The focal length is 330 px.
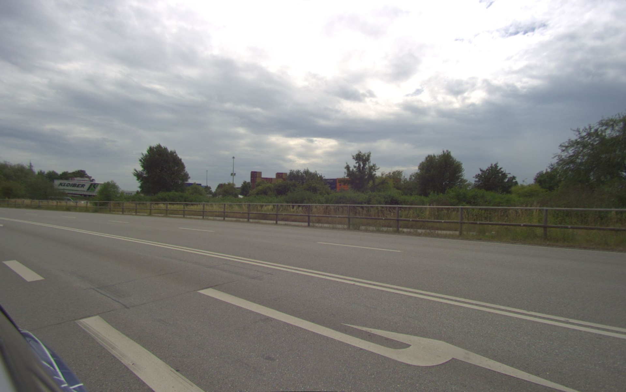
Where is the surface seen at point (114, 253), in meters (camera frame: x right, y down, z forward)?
(-5.31, 1.56, 8.95)

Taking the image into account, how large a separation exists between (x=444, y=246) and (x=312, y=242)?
4.09 metres

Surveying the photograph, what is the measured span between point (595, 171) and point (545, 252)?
47.0 feet

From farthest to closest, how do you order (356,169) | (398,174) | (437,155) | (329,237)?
(398,174), (437,155), (356,169), (329,237)

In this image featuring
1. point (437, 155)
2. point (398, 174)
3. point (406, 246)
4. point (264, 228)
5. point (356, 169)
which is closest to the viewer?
point (406, 246)

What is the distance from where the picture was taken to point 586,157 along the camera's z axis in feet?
64.5

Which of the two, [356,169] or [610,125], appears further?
[356,169]

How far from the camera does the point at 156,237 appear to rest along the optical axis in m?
12.3

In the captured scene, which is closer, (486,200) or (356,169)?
(486,200)

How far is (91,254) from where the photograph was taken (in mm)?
8582

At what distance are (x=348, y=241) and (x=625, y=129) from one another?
1778 centimetres

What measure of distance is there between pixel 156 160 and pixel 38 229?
53.7 meters

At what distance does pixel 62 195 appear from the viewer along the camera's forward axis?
6936 centimetres

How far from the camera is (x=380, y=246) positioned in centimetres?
990

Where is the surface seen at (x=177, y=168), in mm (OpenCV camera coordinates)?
(-28057, -5611, 69844)

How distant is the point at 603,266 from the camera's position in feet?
22.4

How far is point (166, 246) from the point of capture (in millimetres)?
9967

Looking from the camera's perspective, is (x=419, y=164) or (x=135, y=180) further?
(x=135, y=180)

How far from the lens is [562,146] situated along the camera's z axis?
20559 millimetres

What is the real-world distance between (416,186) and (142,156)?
56385 mm

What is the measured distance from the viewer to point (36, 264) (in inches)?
289

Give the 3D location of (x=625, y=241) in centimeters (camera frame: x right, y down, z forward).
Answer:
(927, 133, 951)

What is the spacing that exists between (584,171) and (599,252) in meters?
13.0
